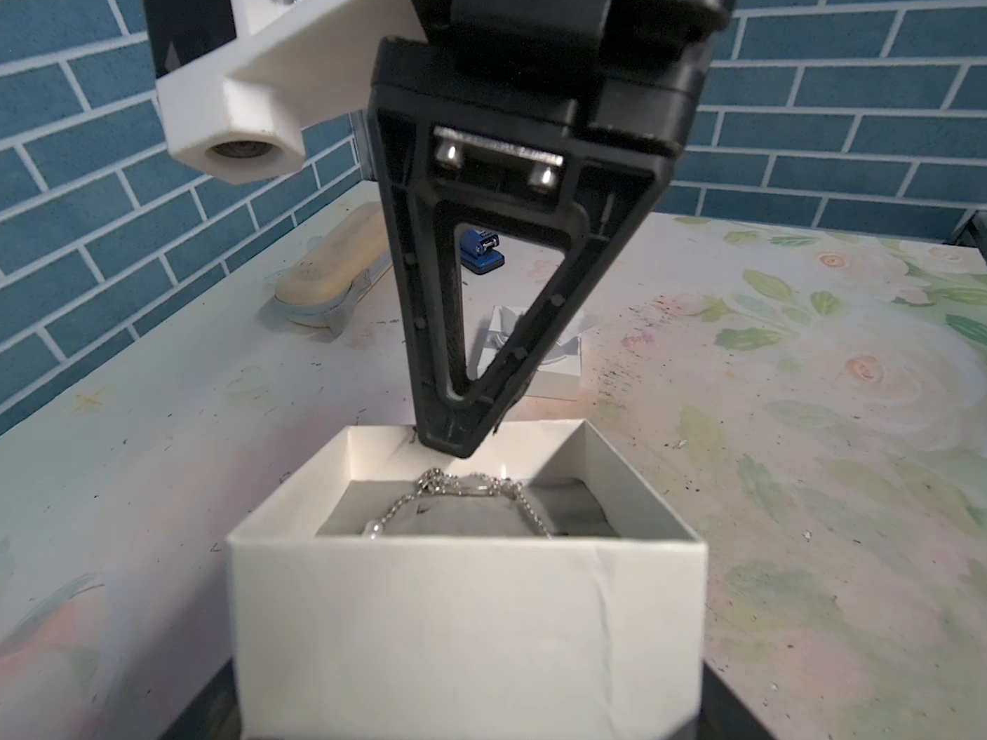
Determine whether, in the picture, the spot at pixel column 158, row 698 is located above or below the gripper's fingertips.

below

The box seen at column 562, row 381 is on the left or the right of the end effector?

right

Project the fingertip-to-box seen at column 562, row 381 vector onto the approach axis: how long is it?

about 24.1 centimetres

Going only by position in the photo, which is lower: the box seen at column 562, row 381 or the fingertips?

the fingertips

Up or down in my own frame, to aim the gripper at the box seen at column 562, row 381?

down

